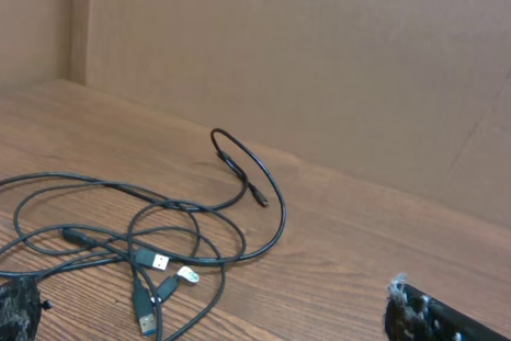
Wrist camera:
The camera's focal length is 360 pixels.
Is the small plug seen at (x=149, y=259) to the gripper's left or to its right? Left, no doubt.
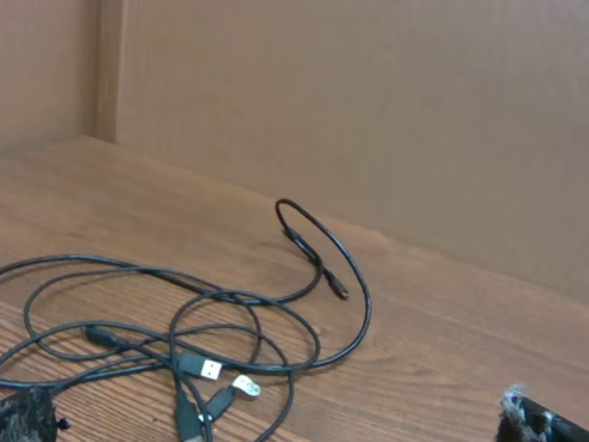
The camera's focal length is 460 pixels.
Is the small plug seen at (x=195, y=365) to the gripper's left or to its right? Left, no doubt.
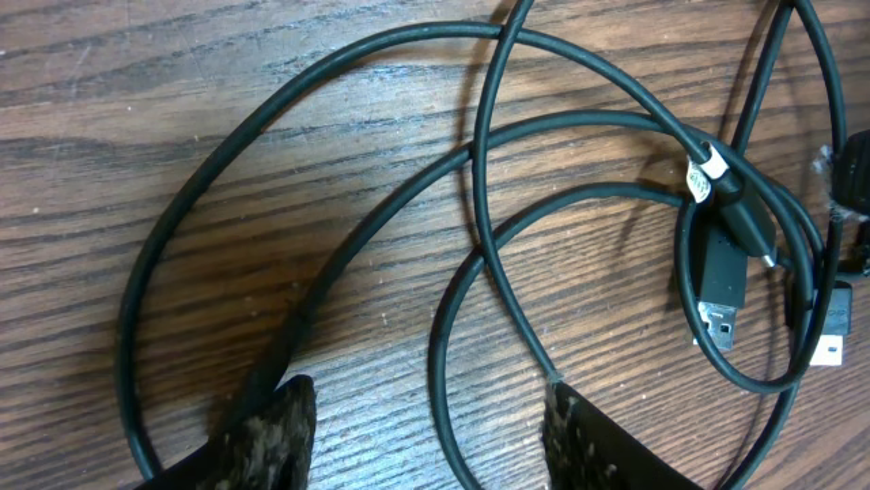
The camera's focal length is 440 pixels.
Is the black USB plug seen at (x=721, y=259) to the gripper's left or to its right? Right, no doubt.
